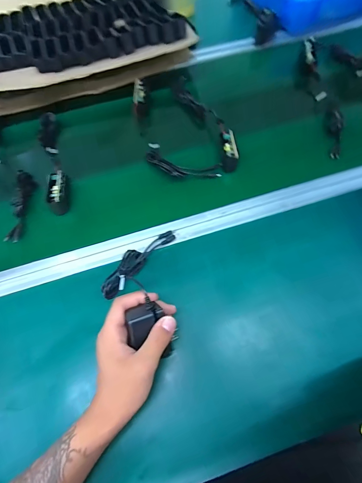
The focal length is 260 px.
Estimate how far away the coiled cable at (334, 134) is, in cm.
51.0
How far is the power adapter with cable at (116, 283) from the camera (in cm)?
35.4
